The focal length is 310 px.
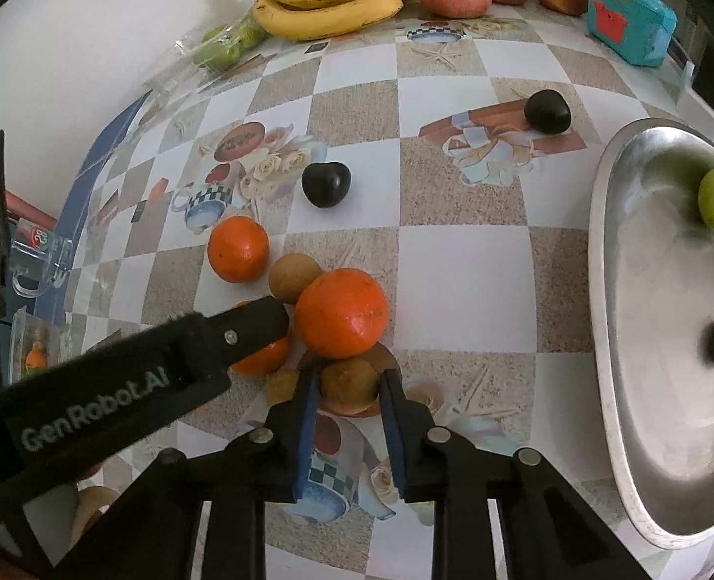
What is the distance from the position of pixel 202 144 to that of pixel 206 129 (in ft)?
0.071

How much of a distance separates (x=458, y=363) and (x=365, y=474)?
6.7 centimetres

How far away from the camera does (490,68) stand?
6.39 inches

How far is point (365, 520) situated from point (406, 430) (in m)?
0.079

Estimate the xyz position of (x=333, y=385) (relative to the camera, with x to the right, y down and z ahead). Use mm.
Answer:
(-9, 39, 118)

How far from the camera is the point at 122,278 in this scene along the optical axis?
22.5 centimetres

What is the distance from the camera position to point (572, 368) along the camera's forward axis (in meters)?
0.108

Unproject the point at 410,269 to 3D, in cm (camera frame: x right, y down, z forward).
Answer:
(2.6, -1.0, 14.4)

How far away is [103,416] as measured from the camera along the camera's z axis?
0.035 m

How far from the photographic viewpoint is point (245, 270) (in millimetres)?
152

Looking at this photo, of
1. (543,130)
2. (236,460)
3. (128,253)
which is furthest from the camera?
(128,253)

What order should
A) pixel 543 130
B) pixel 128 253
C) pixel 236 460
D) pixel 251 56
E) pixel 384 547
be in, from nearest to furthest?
pixel 236 460
pixel 384 547
pixel 543 130
pixel 128 253
pixel 251 56

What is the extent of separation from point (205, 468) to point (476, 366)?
11.1 centimetres

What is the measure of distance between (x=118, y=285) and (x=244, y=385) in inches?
7.49

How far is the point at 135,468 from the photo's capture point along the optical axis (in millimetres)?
165

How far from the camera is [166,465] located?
0.188 ft

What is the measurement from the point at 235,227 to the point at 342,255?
2.32 inches

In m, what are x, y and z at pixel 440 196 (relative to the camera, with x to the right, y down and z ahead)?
(0.044, -0.049, 0.150)

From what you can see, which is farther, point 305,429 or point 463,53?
point 463,53

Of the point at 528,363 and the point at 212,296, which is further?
the point at 212,296

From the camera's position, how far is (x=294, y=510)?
0.410 feet

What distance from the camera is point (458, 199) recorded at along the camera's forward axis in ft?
0.480

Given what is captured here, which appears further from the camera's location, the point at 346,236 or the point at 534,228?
the point at 346,236
